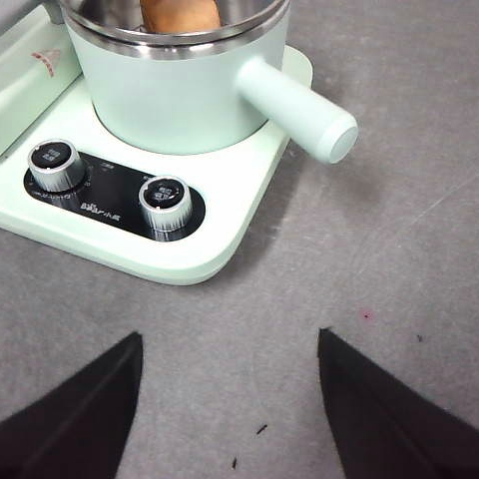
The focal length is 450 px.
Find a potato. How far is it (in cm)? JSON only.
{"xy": [181, 15], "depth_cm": 30.0}
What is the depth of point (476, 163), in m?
0.403
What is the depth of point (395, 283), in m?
0.333
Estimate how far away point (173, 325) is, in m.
0.316
